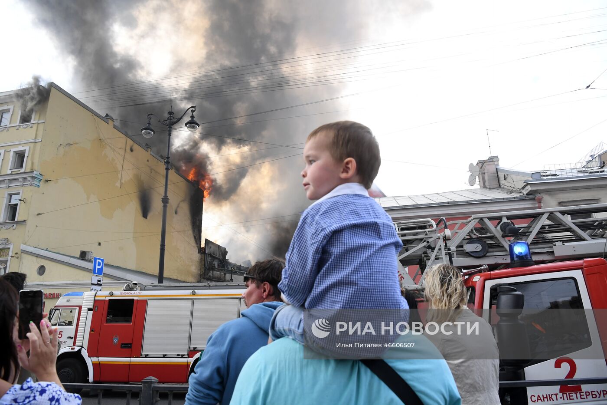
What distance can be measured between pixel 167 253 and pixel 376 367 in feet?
112

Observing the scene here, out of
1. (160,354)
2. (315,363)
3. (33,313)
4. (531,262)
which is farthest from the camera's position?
(160,354)

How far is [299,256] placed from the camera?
92 centimetres

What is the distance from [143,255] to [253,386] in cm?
3147

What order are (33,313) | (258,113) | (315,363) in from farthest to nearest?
(258,113) → (33,313) → (315,363)

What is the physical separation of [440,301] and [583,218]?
6325 millimetres

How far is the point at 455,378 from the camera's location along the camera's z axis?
7.56 ft

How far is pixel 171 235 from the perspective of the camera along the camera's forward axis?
33.5 m

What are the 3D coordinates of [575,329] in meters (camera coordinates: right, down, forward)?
(2.97, 1.38, 4.21)

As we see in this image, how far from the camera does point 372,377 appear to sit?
868 mm

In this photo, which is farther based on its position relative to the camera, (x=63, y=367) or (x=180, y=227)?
(x=180, y=227)

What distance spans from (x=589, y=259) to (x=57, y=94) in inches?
1116

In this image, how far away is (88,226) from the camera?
25.2 metres

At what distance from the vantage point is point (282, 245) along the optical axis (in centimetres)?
2661

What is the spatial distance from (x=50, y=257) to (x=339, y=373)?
2525 centimetres

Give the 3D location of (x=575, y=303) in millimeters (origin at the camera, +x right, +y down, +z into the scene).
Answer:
(3027, 1124, 4281)

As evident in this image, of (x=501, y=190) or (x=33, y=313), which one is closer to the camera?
(x=33, y=313)

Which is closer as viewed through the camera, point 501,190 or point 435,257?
point 435,257

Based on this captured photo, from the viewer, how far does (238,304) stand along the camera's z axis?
11133mm

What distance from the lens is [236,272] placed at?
38.6m

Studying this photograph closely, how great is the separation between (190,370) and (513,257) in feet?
29.0

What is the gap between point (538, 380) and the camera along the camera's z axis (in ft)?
11.1

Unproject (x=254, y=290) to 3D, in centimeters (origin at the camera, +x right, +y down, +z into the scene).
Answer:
(-31, 56, 246)
